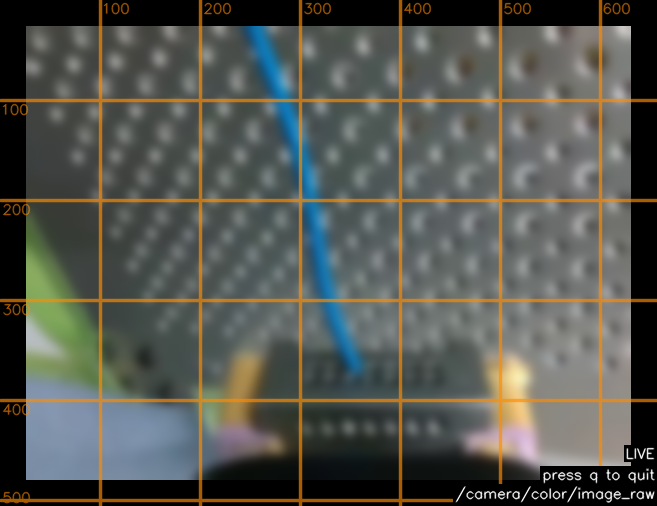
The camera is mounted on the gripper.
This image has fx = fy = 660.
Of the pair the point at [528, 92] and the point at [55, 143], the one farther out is the point at [55, 143].
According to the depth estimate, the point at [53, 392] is 0.460 m from the camera.
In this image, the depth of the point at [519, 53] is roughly 0.205 m.
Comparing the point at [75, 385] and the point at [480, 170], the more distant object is the point at [75, 385].
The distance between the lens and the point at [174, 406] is 0.428 m.
